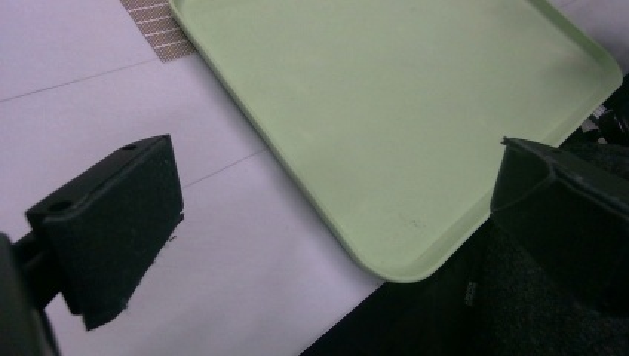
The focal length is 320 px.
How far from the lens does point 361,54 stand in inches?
10.23

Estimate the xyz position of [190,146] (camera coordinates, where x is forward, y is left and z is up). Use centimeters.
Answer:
(19.1, 7.4, 1.9)

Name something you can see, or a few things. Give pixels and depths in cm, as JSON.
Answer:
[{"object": "green tray", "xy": [416, 111], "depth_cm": 24.7}]

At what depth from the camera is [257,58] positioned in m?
0.230

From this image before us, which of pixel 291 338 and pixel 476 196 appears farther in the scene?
pixel 476 196

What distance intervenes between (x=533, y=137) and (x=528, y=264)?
108 mm

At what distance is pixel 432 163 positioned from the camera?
0.228m

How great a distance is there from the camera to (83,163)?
0.170 meters

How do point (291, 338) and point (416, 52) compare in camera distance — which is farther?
point (416, 52)

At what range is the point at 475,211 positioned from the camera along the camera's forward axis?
0.712 feet

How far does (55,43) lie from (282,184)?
0.543 feet

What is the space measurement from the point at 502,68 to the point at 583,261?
0.295 metres

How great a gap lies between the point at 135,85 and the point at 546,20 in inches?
16.73

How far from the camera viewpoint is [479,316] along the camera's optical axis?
239mm

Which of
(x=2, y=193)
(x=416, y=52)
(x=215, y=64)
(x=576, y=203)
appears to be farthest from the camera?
(x=416, y=52)

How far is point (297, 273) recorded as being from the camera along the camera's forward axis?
6.84 inches

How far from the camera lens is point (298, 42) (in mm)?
247

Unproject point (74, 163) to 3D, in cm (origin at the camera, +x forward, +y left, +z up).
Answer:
(16.9, 12.7, 0.8)
